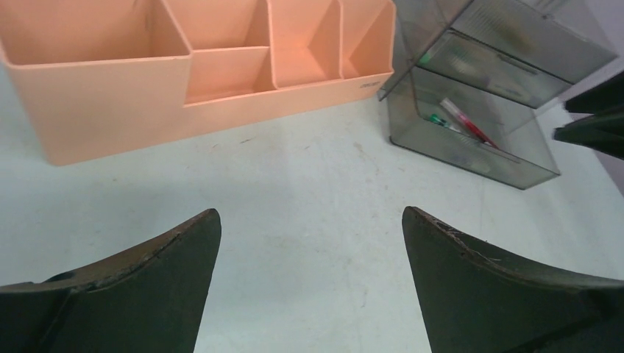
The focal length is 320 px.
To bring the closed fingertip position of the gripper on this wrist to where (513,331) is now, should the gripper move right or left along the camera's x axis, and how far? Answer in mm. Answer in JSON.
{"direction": "right", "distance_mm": 45}

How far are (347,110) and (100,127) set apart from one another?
241mm

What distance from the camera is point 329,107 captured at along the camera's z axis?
0.347 m

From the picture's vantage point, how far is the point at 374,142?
0.352 metres

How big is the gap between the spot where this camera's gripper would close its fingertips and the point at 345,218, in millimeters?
141

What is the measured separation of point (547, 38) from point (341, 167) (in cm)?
26.6

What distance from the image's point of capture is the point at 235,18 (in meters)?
0.249

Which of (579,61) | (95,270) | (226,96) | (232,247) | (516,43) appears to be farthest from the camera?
(579,61)

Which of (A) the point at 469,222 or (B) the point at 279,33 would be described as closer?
(B) the point at 279,33

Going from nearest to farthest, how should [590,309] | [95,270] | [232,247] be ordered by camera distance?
[590,309], [95,270], [232,247]

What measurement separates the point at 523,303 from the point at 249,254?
0.635 feet

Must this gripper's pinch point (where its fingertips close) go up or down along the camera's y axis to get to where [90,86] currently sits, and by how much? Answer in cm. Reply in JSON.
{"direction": "up", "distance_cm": 6.5}

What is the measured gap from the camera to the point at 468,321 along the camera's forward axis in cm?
8.7

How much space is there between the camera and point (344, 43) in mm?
364

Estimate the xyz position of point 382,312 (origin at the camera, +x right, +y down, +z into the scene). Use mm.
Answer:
(56, 111, 258)

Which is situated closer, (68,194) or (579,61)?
(68,194)

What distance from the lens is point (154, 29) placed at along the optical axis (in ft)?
0.702

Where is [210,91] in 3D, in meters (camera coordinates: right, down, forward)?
(-0.086, -0.072, 0.263)

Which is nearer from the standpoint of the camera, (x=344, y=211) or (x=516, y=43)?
(x=344, y=211)

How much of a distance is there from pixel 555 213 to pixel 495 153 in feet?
0.608

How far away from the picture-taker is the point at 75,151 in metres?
0.199

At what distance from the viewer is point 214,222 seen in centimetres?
14.0

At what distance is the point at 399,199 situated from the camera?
32.7 centimetres

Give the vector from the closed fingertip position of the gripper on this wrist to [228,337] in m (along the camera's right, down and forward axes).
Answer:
(-0.053, 0.085, 0.052)

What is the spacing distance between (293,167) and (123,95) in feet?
0.477

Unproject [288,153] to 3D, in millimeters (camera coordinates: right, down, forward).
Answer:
(-23, -23, 292)

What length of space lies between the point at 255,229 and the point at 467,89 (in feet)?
1.188
